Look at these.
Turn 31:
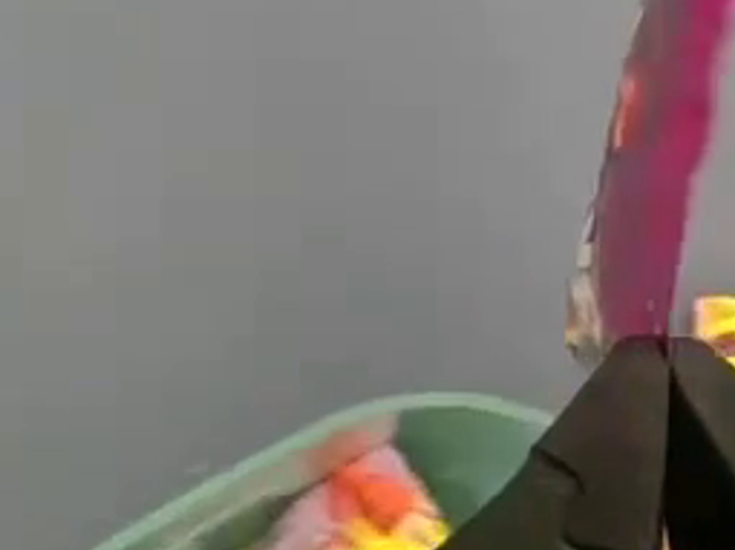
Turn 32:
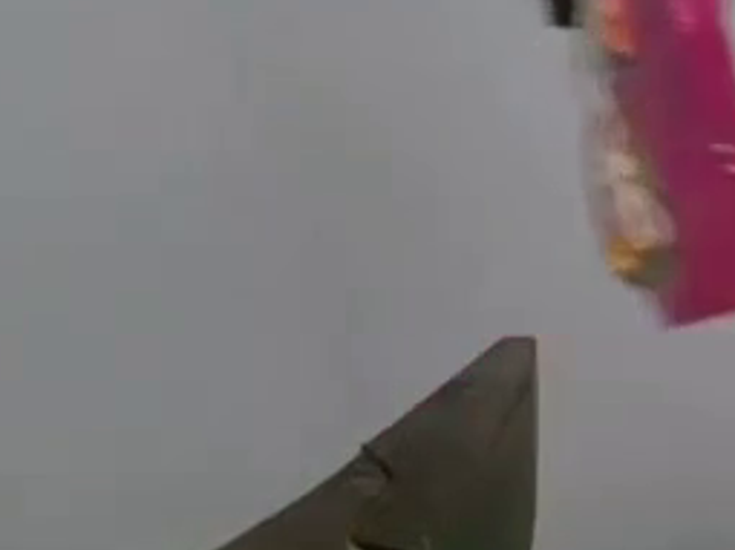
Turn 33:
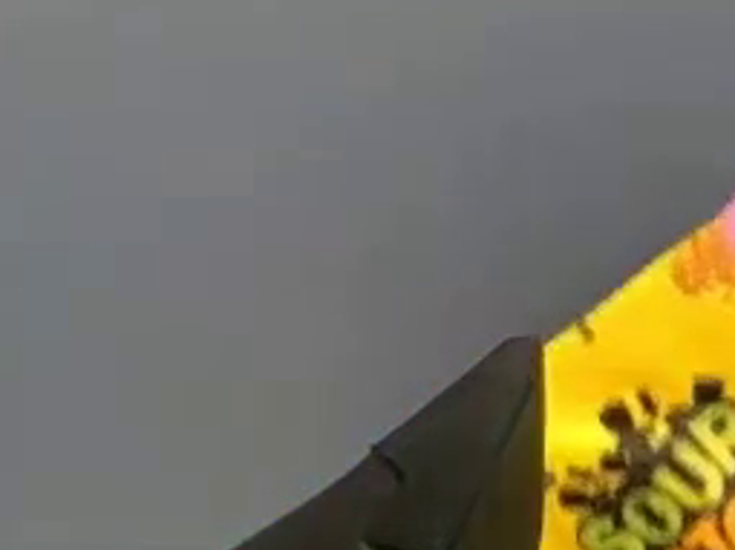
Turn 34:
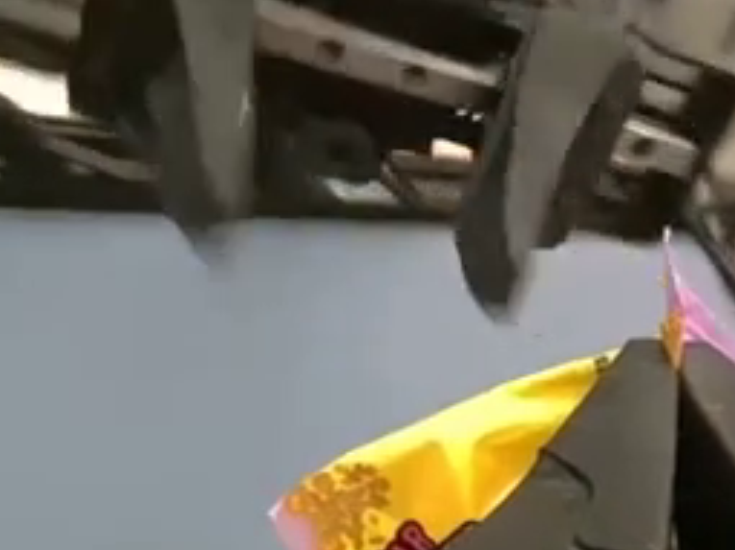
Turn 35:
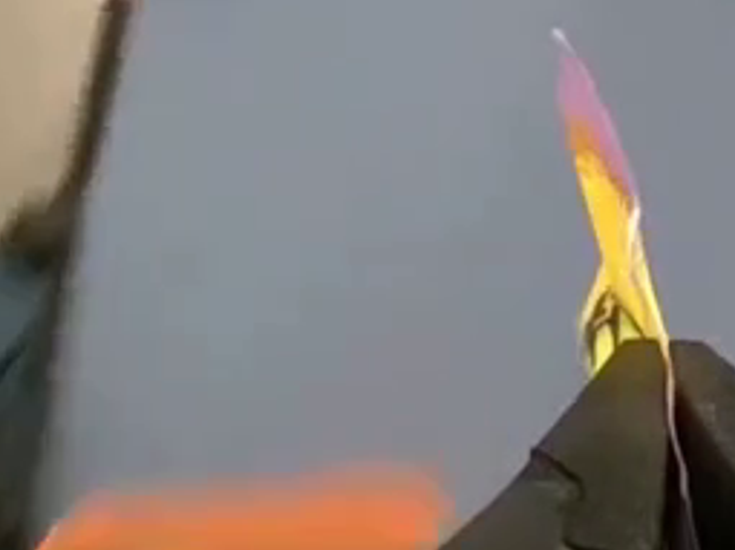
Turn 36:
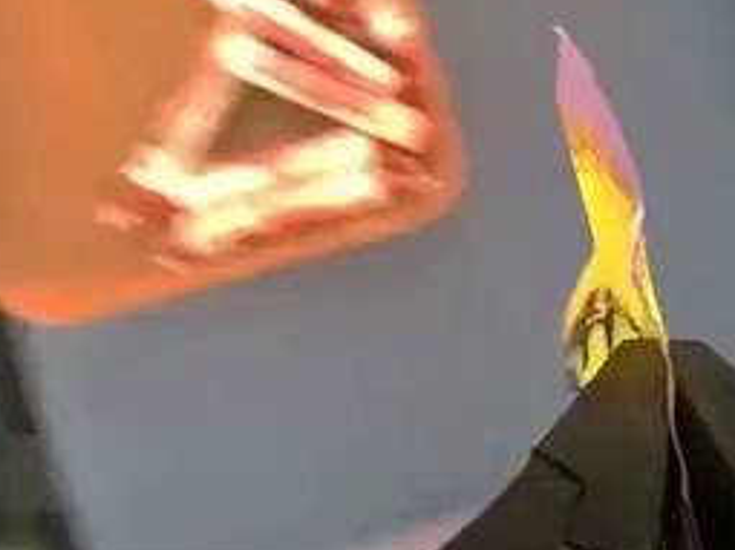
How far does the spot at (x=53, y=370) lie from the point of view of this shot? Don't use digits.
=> thirty-four centimetres
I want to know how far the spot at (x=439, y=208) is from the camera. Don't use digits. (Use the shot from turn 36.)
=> thirty centimetres
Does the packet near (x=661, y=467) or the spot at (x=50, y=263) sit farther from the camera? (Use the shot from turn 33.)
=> the spot at (x=50, y=263)
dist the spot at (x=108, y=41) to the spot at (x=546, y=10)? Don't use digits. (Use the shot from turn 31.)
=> fourteen centimetres
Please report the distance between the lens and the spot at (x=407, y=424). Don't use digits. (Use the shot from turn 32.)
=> eight centimetres
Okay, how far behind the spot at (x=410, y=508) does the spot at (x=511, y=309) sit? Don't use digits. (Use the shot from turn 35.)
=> nine centimetres
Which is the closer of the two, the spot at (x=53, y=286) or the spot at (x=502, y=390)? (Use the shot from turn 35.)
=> the spot at (x=502, y=390)
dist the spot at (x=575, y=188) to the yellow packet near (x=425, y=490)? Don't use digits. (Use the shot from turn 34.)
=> twelve centimetres
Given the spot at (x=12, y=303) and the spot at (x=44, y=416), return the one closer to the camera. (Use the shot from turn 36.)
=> the spot at (x=12, y=303)
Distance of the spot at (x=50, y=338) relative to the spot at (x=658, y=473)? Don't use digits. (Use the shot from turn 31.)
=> twenty-seven centimetres
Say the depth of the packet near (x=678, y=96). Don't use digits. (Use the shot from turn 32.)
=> twelve centimetres
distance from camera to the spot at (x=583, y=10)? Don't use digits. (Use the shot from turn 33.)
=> fourteen centimetres
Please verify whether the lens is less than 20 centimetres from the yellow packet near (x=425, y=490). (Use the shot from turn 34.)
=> yes
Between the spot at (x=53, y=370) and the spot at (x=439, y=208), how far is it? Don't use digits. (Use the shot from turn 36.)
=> fourteen centimetres
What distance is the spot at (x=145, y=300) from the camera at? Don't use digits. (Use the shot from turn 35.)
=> forty-four centimetres
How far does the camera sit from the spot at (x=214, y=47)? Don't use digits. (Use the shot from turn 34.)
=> nineteen centimetres
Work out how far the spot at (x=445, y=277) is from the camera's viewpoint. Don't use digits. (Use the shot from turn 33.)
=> fifteen centimetres
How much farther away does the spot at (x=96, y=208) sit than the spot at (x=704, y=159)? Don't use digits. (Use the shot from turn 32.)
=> twenty-two centimetres
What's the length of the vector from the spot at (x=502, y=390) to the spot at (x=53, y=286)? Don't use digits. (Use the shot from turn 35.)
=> twenty-one centimetres
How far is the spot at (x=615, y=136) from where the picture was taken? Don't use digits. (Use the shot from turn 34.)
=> twenty-two centimetres
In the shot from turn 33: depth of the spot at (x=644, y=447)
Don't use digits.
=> fourteen centimetres
